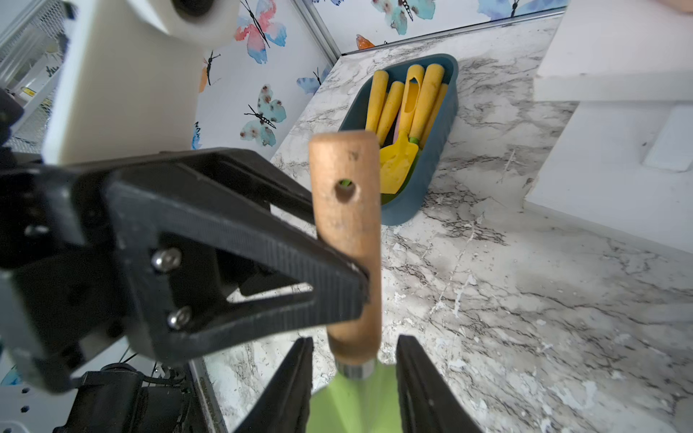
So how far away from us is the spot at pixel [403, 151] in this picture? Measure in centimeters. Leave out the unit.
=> 33.8
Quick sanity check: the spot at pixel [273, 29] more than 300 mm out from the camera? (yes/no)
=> yes
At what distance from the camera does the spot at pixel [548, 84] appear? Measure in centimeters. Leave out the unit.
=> 13.5
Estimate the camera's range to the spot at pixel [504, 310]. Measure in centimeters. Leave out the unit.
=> 23.0
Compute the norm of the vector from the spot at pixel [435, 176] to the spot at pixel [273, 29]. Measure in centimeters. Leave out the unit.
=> 55.8
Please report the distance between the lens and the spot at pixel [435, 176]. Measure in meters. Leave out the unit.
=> 0.336
